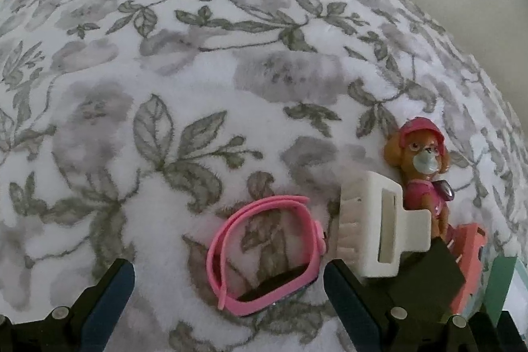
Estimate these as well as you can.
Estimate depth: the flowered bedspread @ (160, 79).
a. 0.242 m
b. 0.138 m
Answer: b
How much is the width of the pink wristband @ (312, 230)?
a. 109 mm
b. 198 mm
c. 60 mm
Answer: c
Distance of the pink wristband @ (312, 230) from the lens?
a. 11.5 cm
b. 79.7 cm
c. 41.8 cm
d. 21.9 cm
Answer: a
